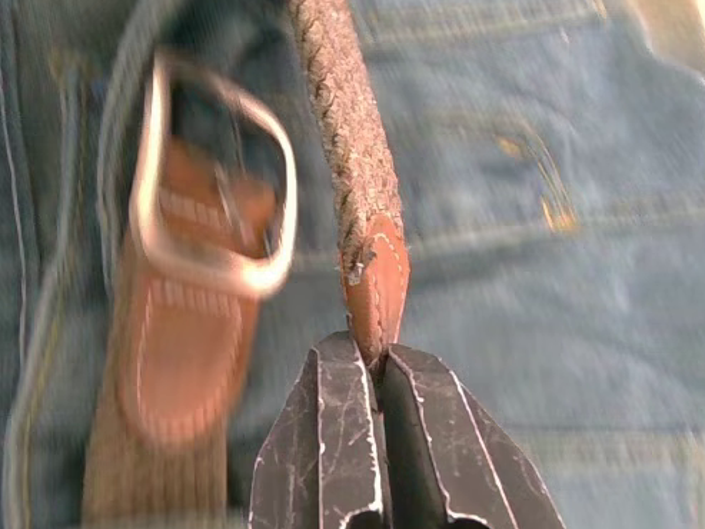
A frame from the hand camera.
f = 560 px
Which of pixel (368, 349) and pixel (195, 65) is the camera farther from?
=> Pixel (195, 65).
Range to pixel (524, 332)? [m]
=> 0.19 m.
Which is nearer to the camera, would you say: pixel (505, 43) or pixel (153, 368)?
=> Pixel (153, 368).
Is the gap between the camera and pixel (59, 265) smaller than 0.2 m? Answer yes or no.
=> Yes.
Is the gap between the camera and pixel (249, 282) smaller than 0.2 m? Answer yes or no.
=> Yes.
